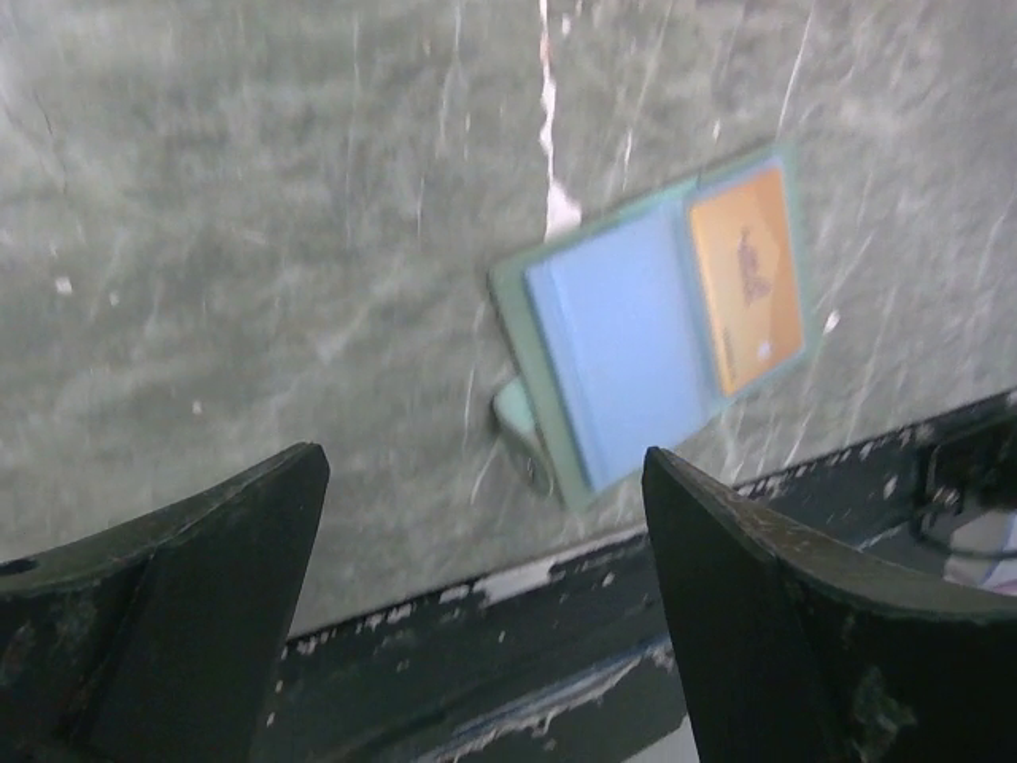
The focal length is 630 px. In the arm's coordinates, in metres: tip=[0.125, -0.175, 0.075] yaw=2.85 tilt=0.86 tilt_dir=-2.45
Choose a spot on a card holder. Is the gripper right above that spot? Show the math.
Card holder: pixel (636, 333)
Going straight down, the gripper lands at: (400, 409)
Gap right in the image: about 0.093 m
Gap up in the image: about 0.021 m
Image right, in the arm's axes = (cos(yaw), sin(yaw)) = (cos(2.85), sin(2.85)) = (-0.958, 0.287)
Image up, in the arm's axes = (-sin(yaw), cos(yaw)) = (-0.287, -0.958)
Move = gap right * image right + gap up * image up = 0.093 * (-0.958, 0.287) + 0.021 * (-0.287, -0.958) = (-0.095, 0.007) m
New position = tip + move = (0.125, -0.175) + (-0.095, 0.007) = (0.030, -0.168) m
Distance to move = sqrt((-0.095)^2 + 0.007^2) = 0.095 m
Lined up (within 0.02 m)? 0.095 >= 0.02, so no
